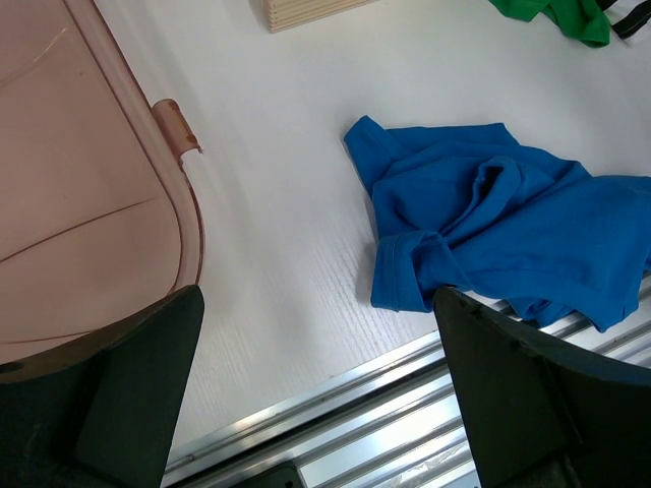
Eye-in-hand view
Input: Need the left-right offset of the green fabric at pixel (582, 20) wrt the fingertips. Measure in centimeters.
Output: right by 26.4 cm
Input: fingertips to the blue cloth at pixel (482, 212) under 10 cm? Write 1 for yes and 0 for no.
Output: 0
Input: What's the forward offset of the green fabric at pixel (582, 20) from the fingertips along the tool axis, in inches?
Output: about 14.3 in
